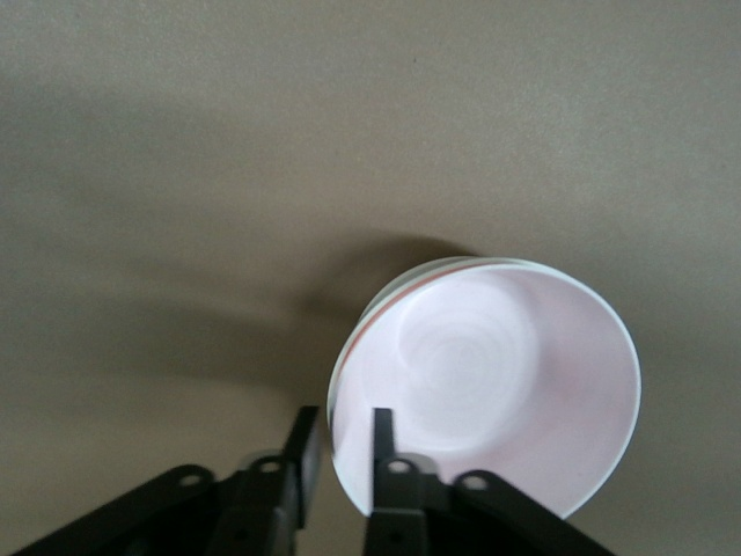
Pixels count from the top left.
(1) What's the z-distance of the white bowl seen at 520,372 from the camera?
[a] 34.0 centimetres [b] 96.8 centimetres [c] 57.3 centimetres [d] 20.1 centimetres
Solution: d
